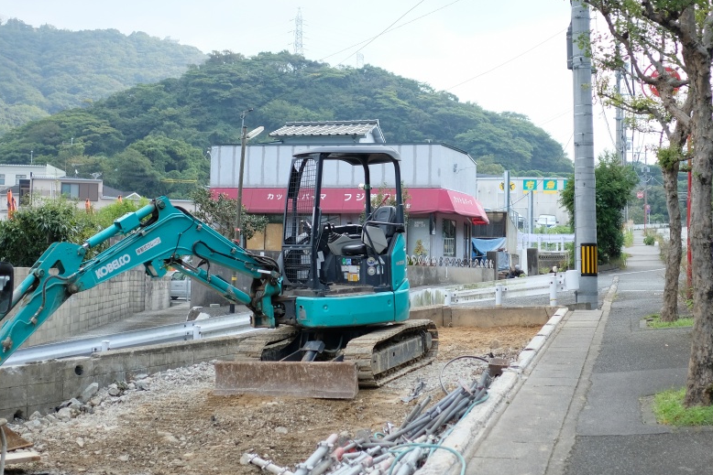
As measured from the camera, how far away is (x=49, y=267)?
28.9 ft

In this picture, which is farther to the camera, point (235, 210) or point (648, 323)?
point (235, 210)

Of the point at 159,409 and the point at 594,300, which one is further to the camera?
the point at 594,300

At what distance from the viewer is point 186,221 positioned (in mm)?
10689

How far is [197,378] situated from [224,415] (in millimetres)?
3468

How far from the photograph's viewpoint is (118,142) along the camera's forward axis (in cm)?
7828

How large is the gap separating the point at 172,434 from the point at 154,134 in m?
66.6

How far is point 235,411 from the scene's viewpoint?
10418mm

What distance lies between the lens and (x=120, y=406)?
37.3 feet

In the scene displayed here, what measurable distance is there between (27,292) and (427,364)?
22.7 ft

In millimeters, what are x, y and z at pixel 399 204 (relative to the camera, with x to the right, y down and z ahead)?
(618, -478, 12743)

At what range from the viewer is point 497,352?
48.2 ft

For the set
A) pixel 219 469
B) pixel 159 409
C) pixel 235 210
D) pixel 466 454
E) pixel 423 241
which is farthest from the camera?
pixel 423 241

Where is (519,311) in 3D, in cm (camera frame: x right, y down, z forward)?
(358, 163, 1931)

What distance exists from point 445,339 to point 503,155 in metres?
62.9

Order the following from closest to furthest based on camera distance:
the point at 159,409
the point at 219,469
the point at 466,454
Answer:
1. the point at 466,454
2. the point at 219,469
3. the point at 159,409

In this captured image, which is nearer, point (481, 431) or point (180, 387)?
point (481, 431)

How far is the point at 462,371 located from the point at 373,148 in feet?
11.8

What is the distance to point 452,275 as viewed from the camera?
3420 cm

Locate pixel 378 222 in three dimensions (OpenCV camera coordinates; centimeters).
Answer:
(32, -21, 1252)

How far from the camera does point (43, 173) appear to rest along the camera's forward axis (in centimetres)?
7427

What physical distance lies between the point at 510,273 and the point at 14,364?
27.9 m

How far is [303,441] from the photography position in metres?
8.97
